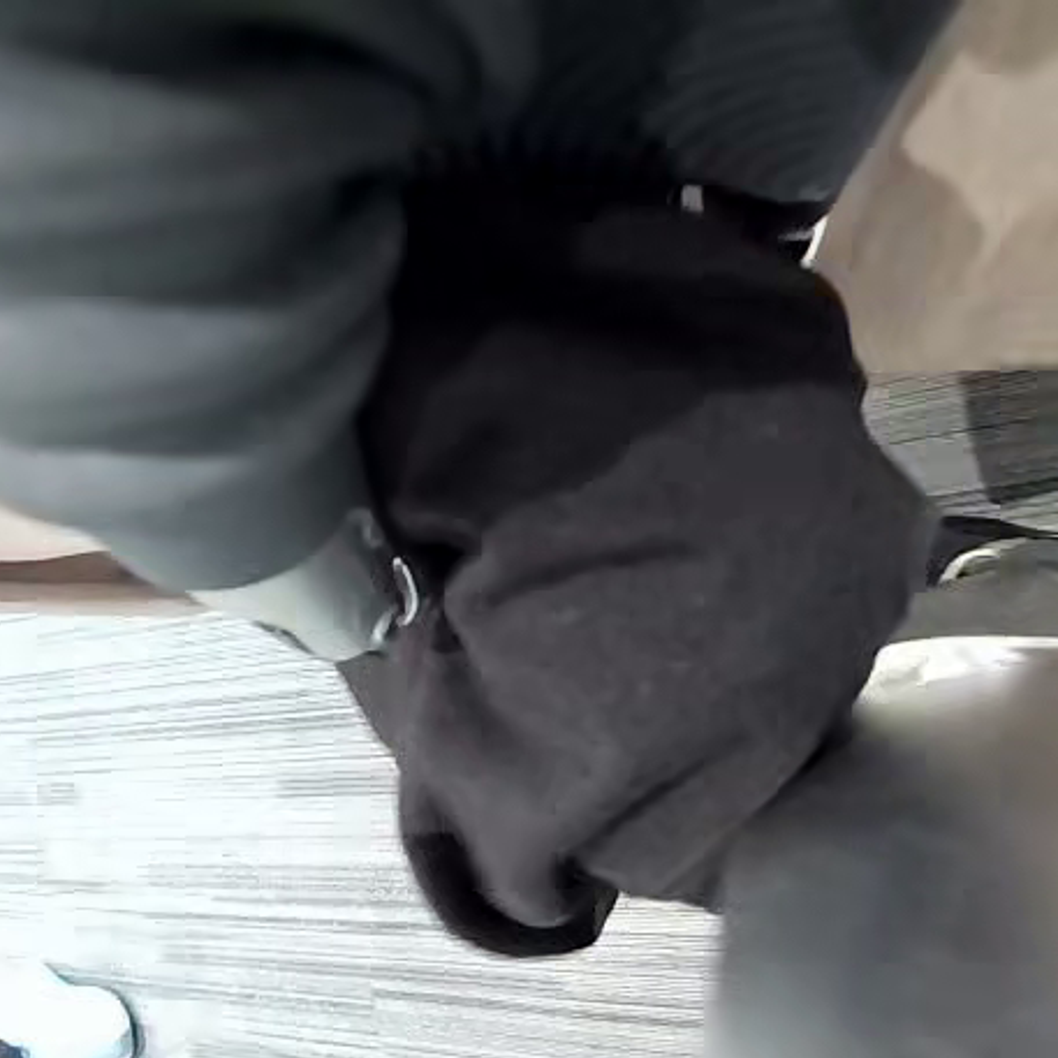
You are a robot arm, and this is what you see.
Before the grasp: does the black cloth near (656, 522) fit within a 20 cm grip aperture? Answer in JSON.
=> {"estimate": true}
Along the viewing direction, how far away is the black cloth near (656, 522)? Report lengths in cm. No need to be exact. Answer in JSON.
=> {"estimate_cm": 8}
